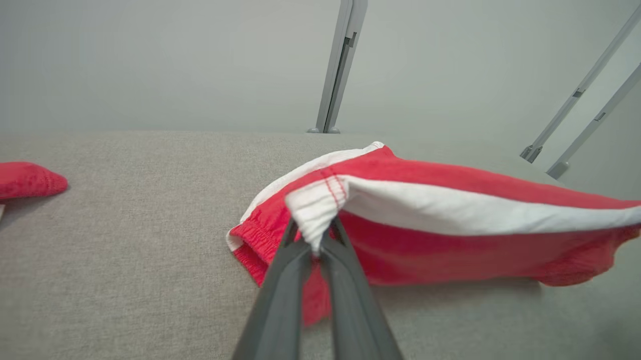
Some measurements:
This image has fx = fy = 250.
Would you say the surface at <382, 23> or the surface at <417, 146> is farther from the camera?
surface at <382, 23>
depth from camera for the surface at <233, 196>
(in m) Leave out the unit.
0.274
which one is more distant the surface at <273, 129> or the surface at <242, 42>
surface at <273, 129>
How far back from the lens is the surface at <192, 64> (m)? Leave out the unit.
0.551
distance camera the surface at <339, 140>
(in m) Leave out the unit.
0.440
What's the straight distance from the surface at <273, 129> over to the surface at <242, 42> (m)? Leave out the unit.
0.233
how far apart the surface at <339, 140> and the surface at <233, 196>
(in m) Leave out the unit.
0.233
